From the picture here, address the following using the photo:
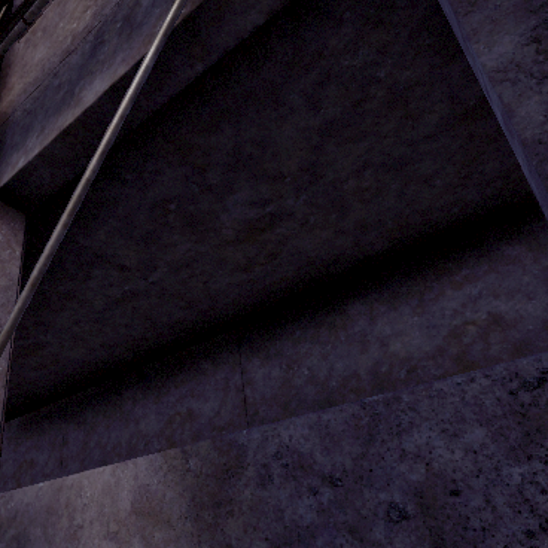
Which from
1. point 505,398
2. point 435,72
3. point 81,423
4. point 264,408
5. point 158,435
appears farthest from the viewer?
point 81,423

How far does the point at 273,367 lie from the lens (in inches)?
246

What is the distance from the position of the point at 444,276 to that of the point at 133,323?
3.84m

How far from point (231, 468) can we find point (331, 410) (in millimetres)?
361

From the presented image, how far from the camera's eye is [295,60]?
11.5ft

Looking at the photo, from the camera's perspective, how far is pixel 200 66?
286cm

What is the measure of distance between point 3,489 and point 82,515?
8.75 meters

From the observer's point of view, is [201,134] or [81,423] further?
[81,423]

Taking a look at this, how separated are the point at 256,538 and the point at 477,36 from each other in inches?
61.1

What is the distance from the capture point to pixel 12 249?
3299mm

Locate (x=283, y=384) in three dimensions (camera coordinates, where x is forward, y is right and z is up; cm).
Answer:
(606, 10, -143)

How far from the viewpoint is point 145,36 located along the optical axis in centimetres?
281

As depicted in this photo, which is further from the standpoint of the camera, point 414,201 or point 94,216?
point 414,201

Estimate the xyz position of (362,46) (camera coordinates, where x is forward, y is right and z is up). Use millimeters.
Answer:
(3538, 552, 1495)

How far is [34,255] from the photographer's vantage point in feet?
15.5

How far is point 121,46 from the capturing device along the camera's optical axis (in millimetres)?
2951

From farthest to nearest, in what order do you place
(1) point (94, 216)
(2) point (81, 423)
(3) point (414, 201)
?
(2) point (81, 423) → (3) point (414, 201) → (1) point (94, 216)

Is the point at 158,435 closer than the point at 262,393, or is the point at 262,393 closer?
the point at 262,393

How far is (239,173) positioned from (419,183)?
67.4 inches

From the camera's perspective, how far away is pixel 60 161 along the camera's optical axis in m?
3.21

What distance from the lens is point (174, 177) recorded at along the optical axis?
4.19m

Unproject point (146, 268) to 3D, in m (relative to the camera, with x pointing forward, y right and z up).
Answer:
(5.25, -1.45, 0.06)

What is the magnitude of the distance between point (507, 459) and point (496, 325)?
439 centimetres
